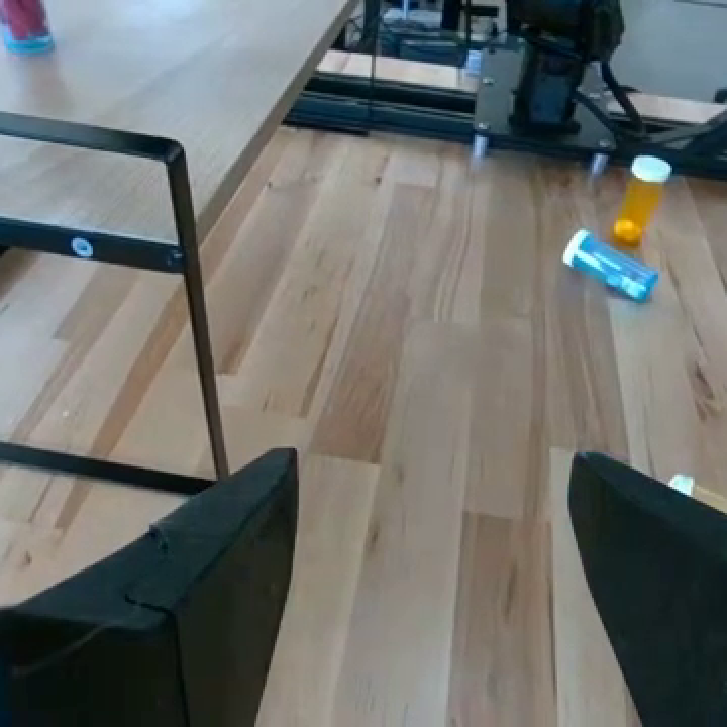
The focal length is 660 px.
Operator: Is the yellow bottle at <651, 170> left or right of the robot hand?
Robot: right
